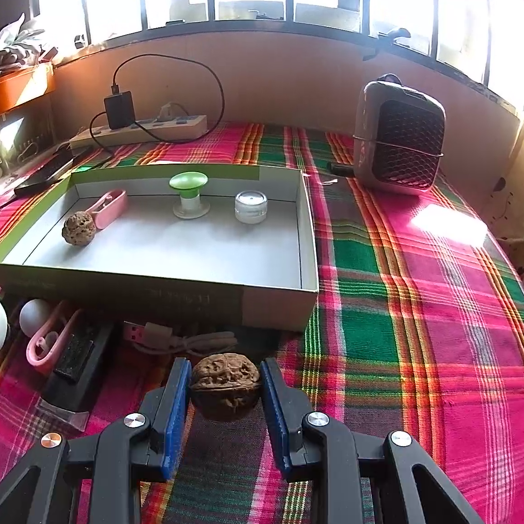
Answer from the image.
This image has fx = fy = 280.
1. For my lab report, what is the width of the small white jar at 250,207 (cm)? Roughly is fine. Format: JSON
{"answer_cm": 3}
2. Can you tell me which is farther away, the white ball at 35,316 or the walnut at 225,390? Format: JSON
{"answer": "white ball"}
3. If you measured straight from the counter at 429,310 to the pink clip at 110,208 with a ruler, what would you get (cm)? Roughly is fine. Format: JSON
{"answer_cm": 28}
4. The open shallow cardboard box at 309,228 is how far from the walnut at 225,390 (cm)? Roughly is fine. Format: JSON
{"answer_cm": 12}
